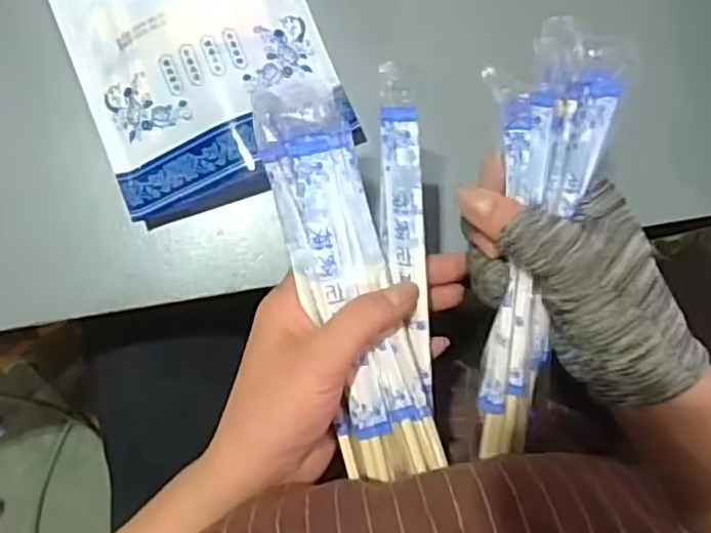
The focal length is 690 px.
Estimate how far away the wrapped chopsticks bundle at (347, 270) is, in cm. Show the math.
Edges: (284, 80), (400, 475)
Physical size ≈ 19.8 cm
Size in pixels = sqrt((400 - 284)^2 + (475 - 80)^2) = 412 px
Depth = focal length * physical size / size in pixels = 690 * 19.8 / 412 = 33.2 cm
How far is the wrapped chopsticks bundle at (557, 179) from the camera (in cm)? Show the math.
Edges: (597, 39), (480, 458)
Physical size ≈ 20.6 cm
Size in pixels = sqrt((597 - 480)^2 + (458 - 39)^2) = 435 px
Depth = focal length * physical size / size in pixels = 690 * 20.6 / 435 = 32.7 cm
